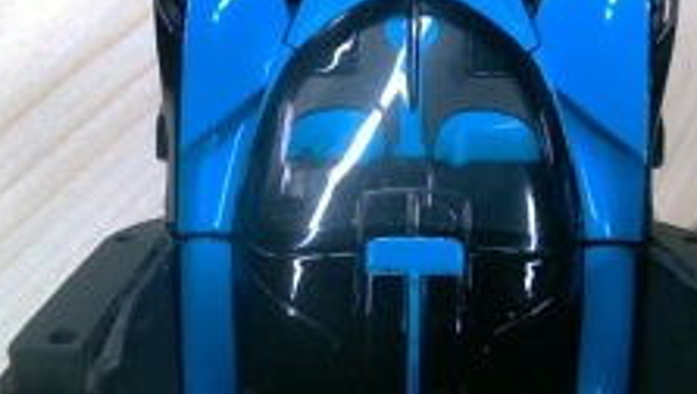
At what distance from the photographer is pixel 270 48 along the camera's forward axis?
8.0 centimetres

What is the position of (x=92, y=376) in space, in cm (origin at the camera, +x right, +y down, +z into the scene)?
(-2.4, 1.7, 6.3)

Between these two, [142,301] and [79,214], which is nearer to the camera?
[142,301]

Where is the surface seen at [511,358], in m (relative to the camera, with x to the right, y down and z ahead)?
(0.018, 0.018, 0.076)

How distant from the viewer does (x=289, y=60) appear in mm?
80

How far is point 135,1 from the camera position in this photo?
0.209m

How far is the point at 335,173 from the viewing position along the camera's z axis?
0.255ft

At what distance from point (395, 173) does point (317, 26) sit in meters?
0.020

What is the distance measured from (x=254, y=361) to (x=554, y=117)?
0.045 m

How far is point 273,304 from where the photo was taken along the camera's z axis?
3.00 inches

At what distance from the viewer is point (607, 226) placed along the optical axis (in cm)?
8.0

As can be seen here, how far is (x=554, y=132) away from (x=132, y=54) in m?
0.155

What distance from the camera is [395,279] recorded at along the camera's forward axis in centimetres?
7.3

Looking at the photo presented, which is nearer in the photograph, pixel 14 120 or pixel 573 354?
pixel 573 354

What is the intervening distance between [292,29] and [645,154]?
44mm

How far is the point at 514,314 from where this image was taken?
76mm

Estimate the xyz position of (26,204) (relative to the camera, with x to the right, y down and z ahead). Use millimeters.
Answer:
(-88, 2, 184)

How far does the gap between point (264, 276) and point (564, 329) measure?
3.5 centimetres

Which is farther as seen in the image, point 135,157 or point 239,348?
point 135,157

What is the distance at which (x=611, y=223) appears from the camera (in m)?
0.080

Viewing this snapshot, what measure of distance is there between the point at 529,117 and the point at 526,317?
2.3 cm
